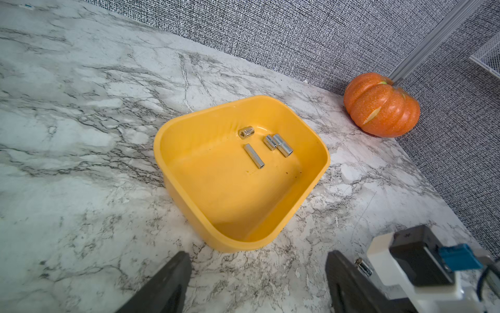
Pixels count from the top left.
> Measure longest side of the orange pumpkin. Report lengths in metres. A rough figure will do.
0.20 meters
